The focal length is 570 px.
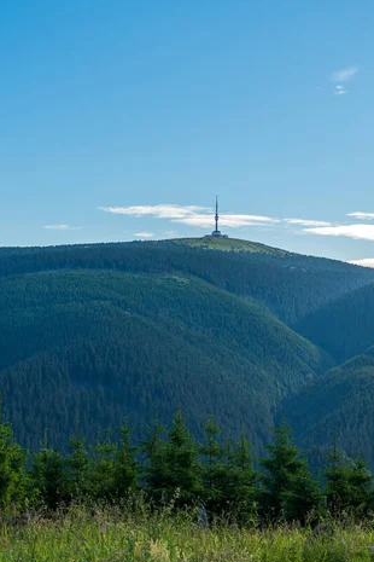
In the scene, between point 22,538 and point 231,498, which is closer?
point 22,538

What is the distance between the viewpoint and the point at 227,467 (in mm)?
30111

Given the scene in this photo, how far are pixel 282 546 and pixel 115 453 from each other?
29266mm

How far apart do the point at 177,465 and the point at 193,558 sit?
72.4 ft

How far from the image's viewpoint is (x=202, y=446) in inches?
1153

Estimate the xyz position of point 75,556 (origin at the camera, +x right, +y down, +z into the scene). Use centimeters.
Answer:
(-127, 314, 650)

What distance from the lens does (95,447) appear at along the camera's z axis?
112 ft

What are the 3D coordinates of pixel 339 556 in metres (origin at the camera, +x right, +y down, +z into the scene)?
(1.92, 3.48, 7.12)

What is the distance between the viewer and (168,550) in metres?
6.34

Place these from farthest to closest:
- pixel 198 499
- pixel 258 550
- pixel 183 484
pixel 183 484
pixel 198 499
pixel 258 550

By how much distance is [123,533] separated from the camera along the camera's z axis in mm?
7493

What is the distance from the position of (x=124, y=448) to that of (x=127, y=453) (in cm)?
64

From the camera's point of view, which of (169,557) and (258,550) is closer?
(169,557)

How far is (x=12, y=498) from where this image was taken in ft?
81.8

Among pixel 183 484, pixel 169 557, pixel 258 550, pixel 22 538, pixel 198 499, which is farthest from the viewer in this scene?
pixel 183 484

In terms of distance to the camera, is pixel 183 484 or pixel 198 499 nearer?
pixel 198 499

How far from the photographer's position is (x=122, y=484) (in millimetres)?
28939

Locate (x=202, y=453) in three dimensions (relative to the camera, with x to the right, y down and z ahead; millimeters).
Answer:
(783, 8934, 29289)

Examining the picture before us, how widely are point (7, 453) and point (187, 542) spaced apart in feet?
64.1

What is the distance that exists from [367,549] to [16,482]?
21661mm

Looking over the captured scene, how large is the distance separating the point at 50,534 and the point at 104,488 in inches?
835

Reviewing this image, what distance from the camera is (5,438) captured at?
25395 mm

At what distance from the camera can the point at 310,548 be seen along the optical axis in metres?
7.35
